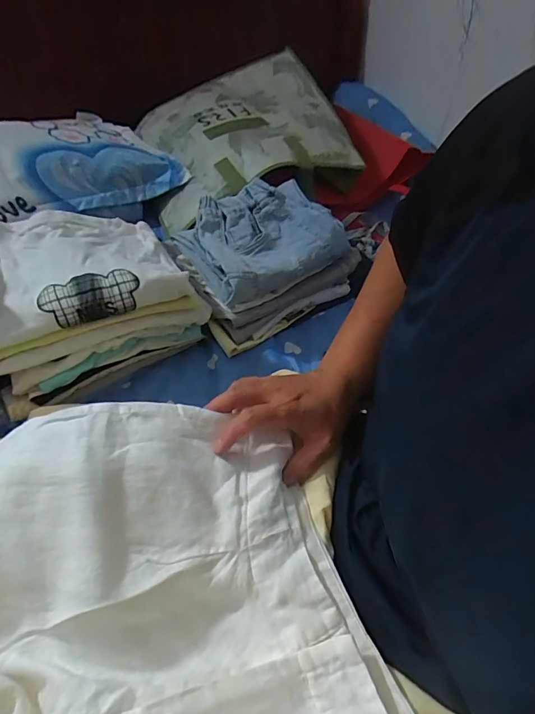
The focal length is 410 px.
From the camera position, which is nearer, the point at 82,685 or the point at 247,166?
the point at 82,685

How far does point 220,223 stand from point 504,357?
1.815ft

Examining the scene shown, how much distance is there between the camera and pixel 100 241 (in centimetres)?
58.0

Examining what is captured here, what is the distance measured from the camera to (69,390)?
55.0 centimetres

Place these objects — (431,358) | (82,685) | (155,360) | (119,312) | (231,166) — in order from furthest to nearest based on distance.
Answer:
(231,166) → (155,360) → (119,312) → (82,685) → (431,358)

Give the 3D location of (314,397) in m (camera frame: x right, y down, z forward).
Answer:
(0.045, 0.038, 0.389)

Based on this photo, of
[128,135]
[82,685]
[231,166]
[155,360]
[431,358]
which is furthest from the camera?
[128,135]

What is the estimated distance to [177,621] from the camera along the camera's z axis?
1.044 ft

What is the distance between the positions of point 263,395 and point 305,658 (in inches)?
7.96

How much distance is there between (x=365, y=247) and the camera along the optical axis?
902 millimetres

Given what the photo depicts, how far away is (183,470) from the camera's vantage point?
34.9cm

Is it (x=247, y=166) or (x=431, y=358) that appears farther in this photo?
(x=247, y=166)

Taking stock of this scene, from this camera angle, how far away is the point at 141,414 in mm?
371

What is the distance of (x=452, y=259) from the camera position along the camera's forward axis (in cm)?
24.0

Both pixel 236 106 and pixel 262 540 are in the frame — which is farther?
pixel 236 106

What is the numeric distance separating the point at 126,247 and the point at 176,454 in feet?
1.189

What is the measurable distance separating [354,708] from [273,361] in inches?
17.78

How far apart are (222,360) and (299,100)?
27.87 inches

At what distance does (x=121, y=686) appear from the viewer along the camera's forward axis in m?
0.290

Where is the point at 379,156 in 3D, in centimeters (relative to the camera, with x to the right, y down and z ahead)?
(28.8, -51.3, 106.0)

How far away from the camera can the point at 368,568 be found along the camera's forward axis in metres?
0.319

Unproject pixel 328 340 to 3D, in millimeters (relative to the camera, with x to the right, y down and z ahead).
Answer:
(106, -28, 713)

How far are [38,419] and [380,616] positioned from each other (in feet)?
1.046
